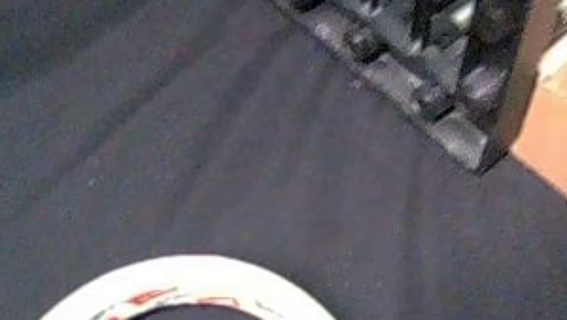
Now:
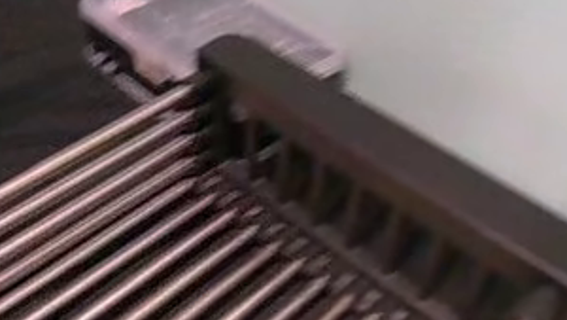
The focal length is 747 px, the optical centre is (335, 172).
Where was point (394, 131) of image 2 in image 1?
out of view
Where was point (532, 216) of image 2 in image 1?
out of view
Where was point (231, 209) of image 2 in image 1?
out of view
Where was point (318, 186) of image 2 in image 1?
out of view
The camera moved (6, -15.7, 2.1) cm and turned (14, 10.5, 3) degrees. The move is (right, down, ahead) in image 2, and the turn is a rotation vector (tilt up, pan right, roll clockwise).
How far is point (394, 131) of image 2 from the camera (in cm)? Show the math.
Match in image 1: out of view, so can't triangulate
Estimated depth ≈ 33.7 cm
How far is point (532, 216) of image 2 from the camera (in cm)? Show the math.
Match in image 1: out of view, so can't triangulate
Estimated depth ≈ 30.4 cm
